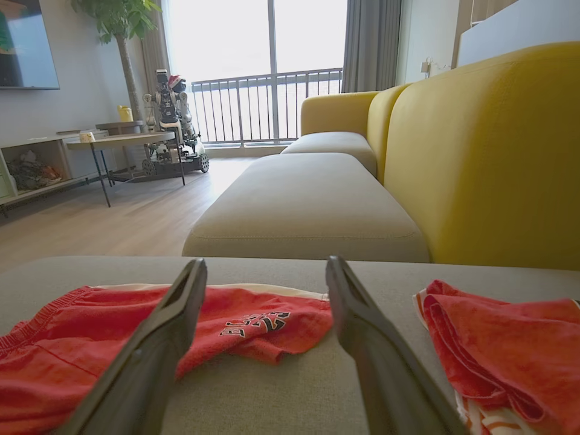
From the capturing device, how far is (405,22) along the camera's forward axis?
2494mm

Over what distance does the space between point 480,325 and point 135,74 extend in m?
3.502

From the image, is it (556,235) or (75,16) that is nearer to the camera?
(556,235)

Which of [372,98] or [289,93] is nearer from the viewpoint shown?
[372,98]

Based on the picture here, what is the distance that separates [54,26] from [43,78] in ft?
1.657

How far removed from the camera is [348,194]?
0.838 metres

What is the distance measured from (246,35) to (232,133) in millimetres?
1045

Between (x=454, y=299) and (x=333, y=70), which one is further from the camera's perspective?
(x=333, y=70)

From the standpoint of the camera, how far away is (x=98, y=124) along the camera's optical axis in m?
2.611

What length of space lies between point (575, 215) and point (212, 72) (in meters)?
3.585

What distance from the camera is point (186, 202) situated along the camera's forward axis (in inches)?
76.52

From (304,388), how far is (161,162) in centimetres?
270.2

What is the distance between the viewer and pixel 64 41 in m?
2.240

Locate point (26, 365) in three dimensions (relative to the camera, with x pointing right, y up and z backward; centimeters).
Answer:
(-21.6, -12.2, -22.2)

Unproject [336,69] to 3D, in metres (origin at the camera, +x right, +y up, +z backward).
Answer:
(0.476, 1.506, -3.108)

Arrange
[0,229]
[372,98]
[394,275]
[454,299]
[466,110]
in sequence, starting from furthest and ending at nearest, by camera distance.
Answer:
[372,98] → [0,229] → [466,110] → [394,275] → [454,299]

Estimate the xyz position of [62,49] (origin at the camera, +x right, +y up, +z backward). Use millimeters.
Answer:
(-1851, 1380, -2232)

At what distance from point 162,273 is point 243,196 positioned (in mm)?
461

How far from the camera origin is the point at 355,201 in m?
0.778

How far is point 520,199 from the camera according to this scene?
1.568 ft

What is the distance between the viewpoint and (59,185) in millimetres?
2014

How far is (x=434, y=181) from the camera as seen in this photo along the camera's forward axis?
0.657 meters

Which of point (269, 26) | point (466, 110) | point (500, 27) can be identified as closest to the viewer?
point (466, 110)
